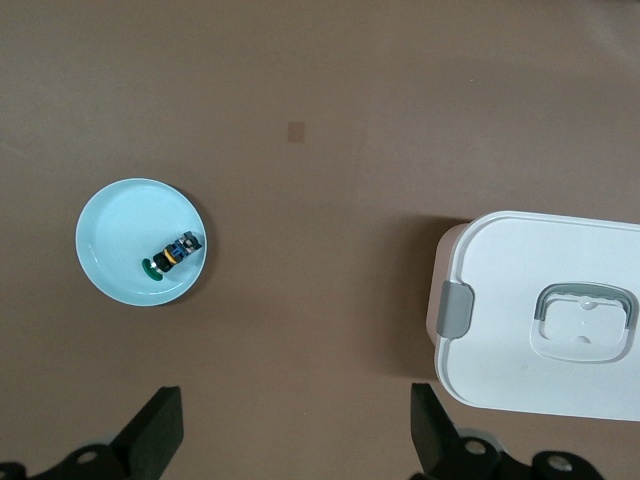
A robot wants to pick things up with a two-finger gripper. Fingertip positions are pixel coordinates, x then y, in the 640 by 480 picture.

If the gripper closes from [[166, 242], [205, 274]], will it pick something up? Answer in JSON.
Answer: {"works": true}

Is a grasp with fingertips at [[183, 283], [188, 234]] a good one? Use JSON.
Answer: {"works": false, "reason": "off_balance"}

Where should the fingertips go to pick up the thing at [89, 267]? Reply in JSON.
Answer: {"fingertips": [[146, 250], [160, 286]]}

